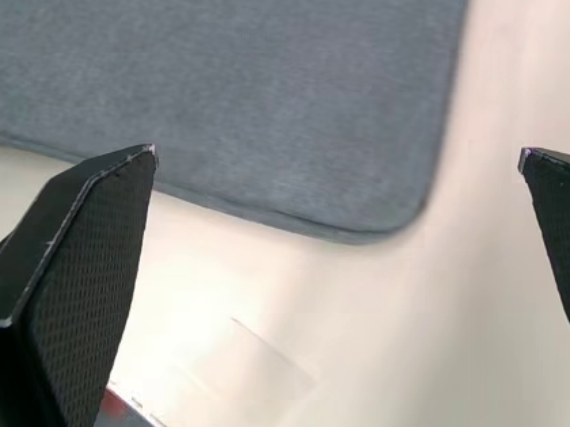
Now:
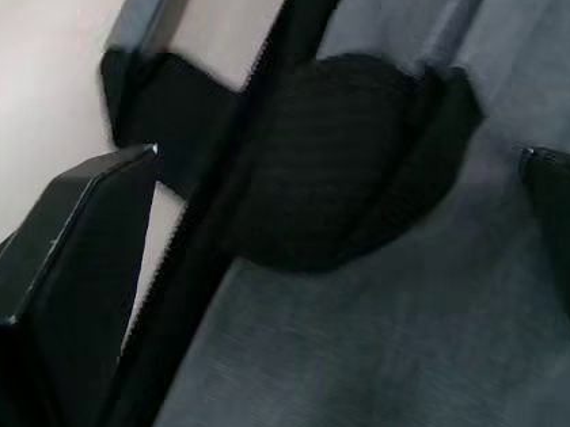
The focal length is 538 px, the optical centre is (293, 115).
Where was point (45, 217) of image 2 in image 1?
on the gripper
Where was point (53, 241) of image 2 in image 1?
on the gripper
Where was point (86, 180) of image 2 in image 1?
on the gripper
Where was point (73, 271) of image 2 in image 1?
on the gripper
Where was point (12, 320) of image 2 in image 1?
on the gripper
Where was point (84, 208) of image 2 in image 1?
on the gripper
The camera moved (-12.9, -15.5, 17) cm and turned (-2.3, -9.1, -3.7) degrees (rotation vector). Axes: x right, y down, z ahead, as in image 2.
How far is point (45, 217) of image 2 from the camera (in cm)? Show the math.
Match in image 1: it moves with the camera, so can't triangulate
Depth ≈ 6.7 cm
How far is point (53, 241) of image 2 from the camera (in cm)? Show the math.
Match in image 1: it moves with the camera, so can't triangulate
Depth ≈ 6.3 cm
